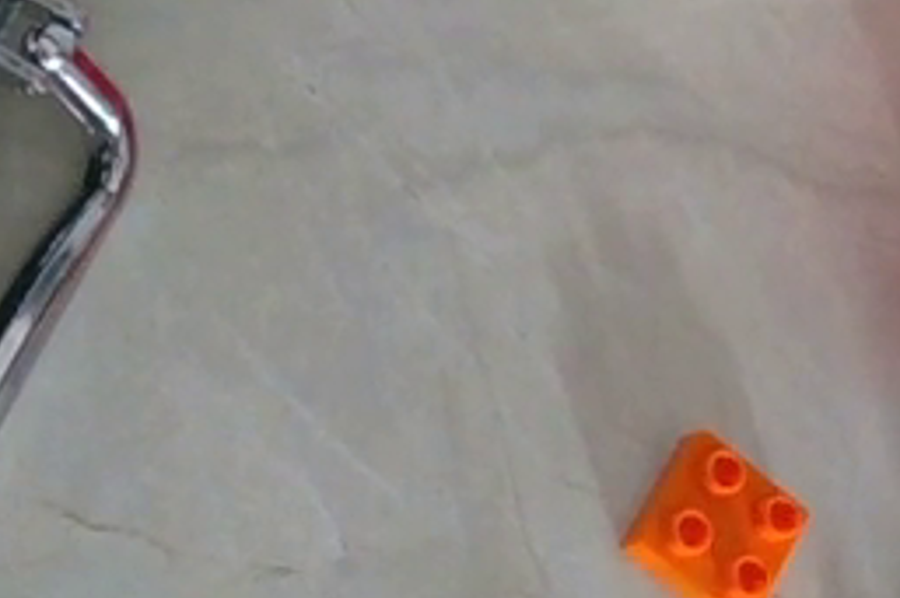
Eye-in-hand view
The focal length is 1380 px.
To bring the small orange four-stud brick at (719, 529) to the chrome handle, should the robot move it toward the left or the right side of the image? Left.
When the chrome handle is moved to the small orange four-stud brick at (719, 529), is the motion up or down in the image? Down.
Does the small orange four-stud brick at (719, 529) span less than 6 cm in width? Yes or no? Yes.
